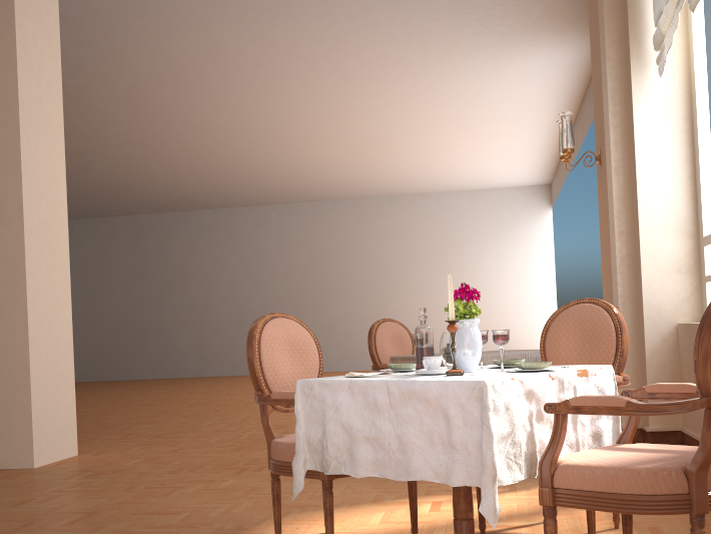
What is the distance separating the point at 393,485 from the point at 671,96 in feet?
9.77

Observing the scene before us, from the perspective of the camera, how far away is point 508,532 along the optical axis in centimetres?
352

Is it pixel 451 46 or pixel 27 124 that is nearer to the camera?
pixel 27 124

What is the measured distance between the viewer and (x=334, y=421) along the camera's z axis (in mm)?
2864

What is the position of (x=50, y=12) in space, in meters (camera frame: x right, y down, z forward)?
(-2.32, -1.93, 6.85)

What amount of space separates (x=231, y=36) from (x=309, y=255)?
11645mm

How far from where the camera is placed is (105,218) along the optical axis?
71.3ft

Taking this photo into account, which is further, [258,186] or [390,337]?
[258,186]

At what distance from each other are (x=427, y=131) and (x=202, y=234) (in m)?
8.61

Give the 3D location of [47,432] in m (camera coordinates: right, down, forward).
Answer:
(-2.22, 1.19, 6.30)

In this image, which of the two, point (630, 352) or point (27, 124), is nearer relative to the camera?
point (630, 352)

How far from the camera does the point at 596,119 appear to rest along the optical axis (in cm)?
630

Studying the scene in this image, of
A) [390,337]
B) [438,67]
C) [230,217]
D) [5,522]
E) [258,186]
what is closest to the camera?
[5,522]

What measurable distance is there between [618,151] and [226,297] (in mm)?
16081

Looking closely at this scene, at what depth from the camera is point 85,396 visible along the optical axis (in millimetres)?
15003

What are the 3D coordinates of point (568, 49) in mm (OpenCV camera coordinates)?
(2455, -2500, 10485)

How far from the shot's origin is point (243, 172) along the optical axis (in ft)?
55.6

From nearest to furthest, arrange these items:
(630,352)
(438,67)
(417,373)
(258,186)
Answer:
(417,373) → (630,352) → (438,67) → (258,186)

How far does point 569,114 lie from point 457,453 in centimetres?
402

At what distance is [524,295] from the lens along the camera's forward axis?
2004 cm

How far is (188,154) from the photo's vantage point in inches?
595

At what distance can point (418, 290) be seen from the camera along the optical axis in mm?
20412

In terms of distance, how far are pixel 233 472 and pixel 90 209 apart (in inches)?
636
